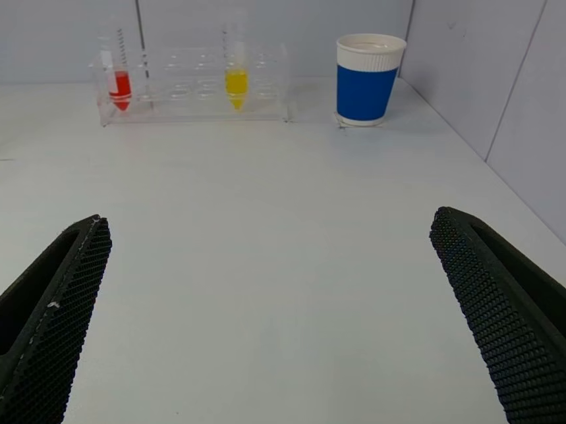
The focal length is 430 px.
Prompt: Please work out how wide the cup near (370, 51) is.
Options: 2.5 inches | 19.7 inches | 4.9 inches | 9.9 inches
Response: 2.5 inches

Prompt: distance camera the cup near (370, 51)
Options: 39.9 inches | 59.3 inches | 18.1 inches | 26.9 inches
Response: 18.1 inches

Prompt: Could you tell me how long the cup near (370, 51) is in the real world?
Options: 6.6 inches | 1.8 inches | 4.3 inches | 2.8 inches
Response: 4.3 inches

